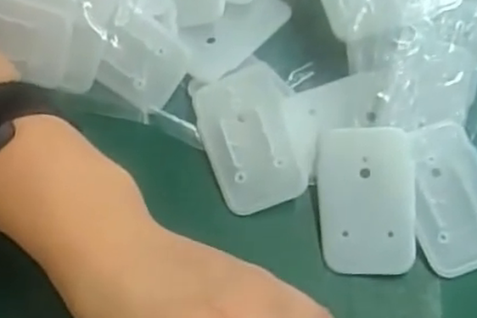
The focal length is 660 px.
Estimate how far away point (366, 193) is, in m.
0.313
